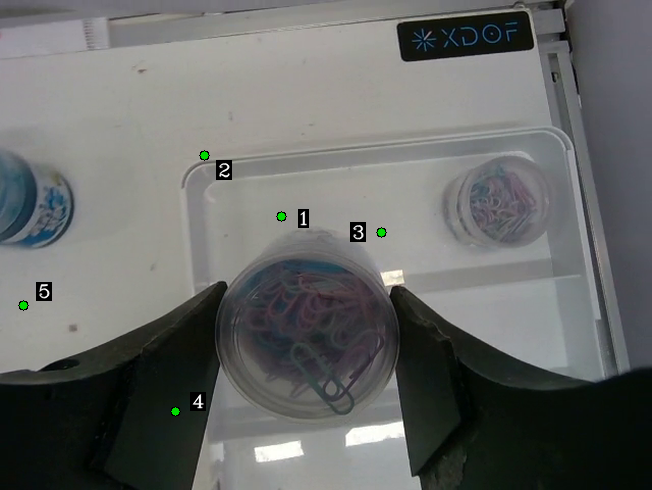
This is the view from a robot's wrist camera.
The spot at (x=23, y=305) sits 0.296 m from the camera.
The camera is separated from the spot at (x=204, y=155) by 0.310 m.
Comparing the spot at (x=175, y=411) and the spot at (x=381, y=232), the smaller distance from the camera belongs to the spot at (x=175, y=411).
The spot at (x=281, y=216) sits 0.303 m from the camera.
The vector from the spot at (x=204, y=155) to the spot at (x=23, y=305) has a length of 0.176 m.
